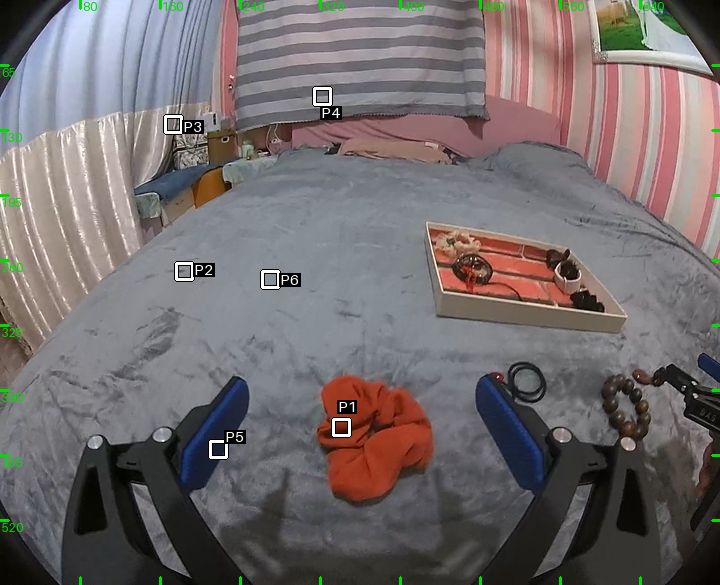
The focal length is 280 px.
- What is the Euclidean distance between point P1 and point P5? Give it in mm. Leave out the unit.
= 104
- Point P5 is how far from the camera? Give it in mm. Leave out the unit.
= 75
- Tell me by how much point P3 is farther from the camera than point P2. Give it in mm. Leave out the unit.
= 930
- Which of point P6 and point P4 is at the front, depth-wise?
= point P6
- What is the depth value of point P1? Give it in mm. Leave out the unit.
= 166
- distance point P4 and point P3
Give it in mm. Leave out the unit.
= 1070
